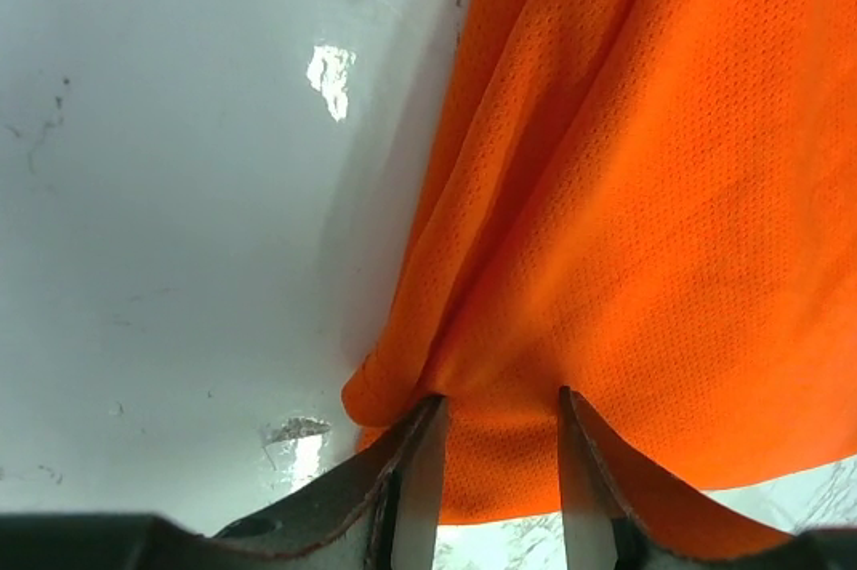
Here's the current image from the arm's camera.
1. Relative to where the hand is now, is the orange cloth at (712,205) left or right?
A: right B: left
A
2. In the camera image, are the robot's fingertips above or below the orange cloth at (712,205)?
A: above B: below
B
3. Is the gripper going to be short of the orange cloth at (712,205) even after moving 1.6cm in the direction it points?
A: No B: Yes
B
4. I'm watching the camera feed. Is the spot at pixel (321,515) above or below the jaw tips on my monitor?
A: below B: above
A
